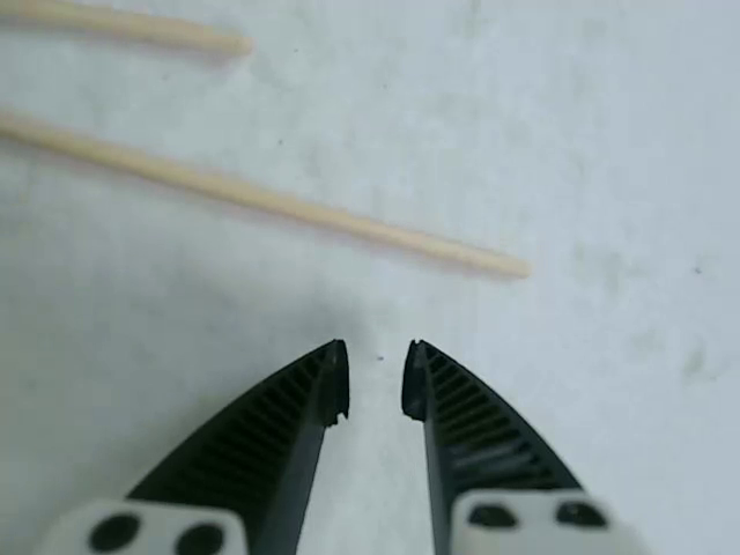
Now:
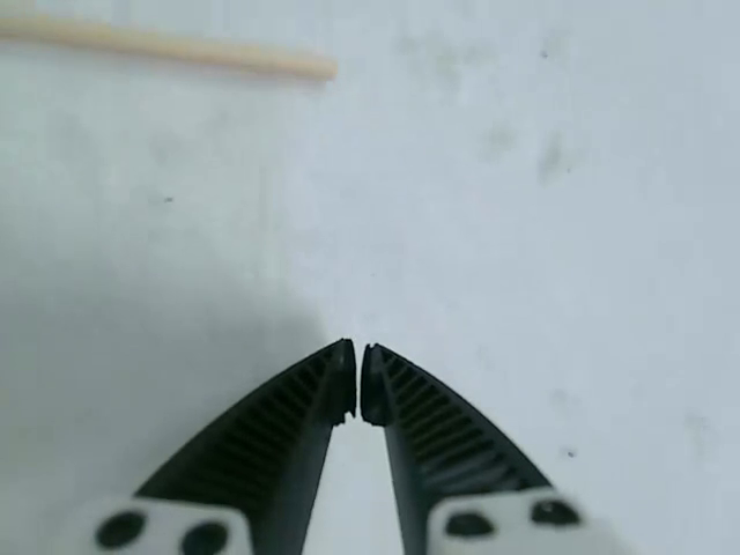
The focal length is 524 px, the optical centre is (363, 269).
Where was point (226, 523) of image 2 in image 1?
on the gripper
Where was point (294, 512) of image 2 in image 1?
on the gripper
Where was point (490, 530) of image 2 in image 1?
on the gripper
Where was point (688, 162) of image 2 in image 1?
out of view
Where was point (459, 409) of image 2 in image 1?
on the gripper
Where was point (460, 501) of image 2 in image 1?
on the gripper
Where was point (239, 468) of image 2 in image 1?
on the gripper
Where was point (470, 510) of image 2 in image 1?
on the gripper
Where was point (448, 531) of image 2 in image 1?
on the gripper
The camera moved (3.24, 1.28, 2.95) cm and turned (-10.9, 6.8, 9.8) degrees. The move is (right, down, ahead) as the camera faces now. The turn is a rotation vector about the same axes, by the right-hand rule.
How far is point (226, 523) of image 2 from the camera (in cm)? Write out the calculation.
Match in image 1: it moves with the camera, so can't triangulate
Depth by eye ≈ 7.4 cm
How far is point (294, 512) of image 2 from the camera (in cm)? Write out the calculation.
Match in image 1: it moves with the camera, so can't triangulate
Depth by eye ≈ 9.3 cm
